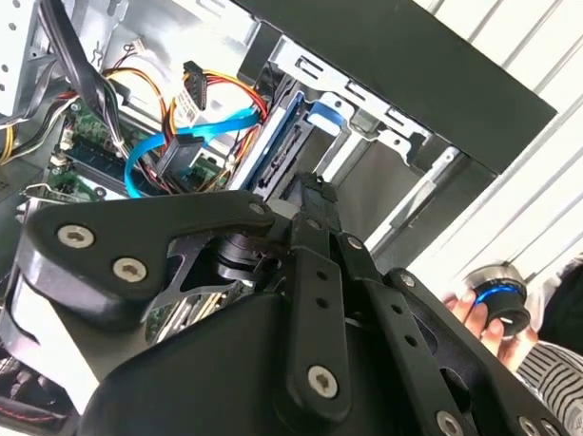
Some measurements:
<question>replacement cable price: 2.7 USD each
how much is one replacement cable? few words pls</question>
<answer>2.7 USD each</answer>
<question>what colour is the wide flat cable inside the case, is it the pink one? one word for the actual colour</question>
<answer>Blue</answer>
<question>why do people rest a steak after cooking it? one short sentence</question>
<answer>Resting helps the meat hold on to its juices when it's cut.</answer>
<question>Estimate the camera's range to the spot @ [321, 117]. Measure in cm.</question>
<answer>17.9 centimeters</answer>
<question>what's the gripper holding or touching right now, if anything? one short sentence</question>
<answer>The jaws reach into the open computer case, but I can't tell whether they're gripping anything.</answer>
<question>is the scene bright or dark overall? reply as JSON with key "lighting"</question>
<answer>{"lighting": "bright"}</answer>
